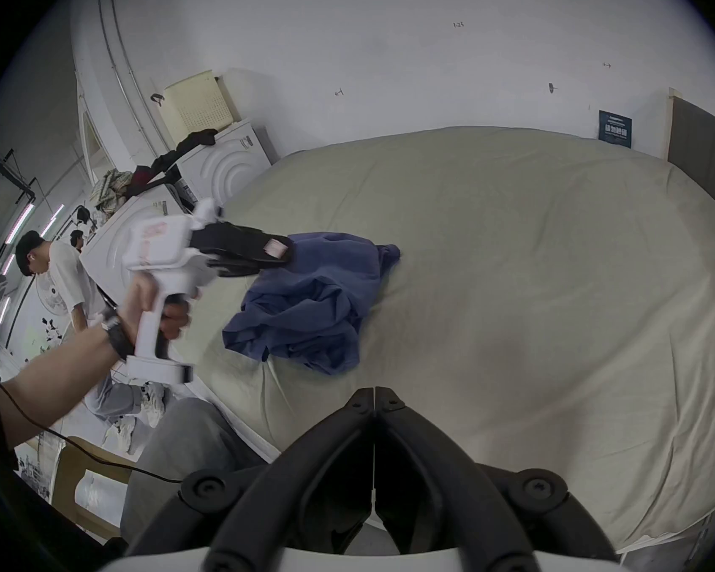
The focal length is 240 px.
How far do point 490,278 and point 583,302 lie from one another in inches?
5.04

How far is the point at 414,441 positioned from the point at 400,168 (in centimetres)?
64.4

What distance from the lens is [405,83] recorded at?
0.80m

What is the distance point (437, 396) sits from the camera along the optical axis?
21.0 cm

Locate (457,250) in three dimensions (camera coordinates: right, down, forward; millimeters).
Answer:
(145, -53, 327)

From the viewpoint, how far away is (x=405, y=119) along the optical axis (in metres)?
0.94

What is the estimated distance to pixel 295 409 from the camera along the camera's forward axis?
0.25 meters

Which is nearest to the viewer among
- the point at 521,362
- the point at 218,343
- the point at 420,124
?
the point at 521,362

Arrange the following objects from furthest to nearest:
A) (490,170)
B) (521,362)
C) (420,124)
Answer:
(420,124), (490,170), (521,362)

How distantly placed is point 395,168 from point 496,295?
0.49 metres

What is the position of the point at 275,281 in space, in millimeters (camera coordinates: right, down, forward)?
(-101, -5, 285)

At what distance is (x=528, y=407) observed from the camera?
0.546 ft

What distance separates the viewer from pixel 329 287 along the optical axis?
274mm

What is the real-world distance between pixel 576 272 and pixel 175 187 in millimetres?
1525

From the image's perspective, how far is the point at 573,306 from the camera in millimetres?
206

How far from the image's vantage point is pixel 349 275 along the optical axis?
1.008 ft

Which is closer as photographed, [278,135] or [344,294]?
[344,294]

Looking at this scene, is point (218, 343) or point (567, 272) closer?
point (567, 272)

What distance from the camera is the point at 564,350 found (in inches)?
7.21

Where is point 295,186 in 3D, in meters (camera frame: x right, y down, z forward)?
(-0.215, -0.342, 0.766)

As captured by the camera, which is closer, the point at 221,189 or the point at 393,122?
the point at 393,122

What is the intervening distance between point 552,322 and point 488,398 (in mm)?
117

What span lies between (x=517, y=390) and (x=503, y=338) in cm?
6.0
